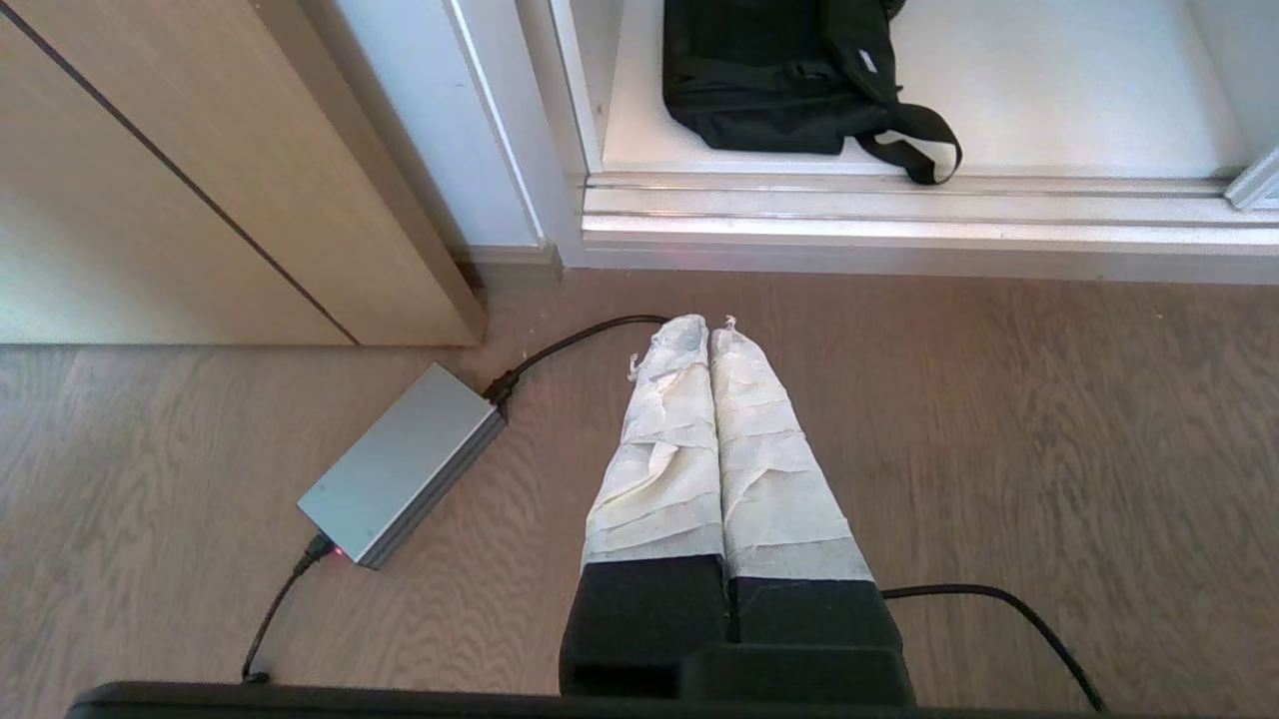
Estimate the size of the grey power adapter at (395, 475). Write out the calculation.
Actual size ≈ 21.6 cm
Edge pixels: (332, 540), (475, 394)
Apparent size = √((475 − 332)² + (540 − 394)²) = 204 px
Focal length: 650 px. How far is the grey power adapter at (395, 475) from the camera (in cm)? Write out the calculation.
Depth = focal length × actual size ÷ apparent size = 650 × 21.6 ÷ 204 = 68.8 cm
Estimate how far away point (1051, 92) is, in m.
0.841
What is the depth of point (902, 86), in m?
0.859
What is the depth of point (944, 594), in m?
0.673
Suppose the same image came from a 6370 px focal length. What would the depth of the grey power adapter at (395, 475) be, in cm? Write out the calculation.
Depth = focal length × actual size ÷ apparent size = 6370 × 21.6 ÷ 204 = 674.5 cm
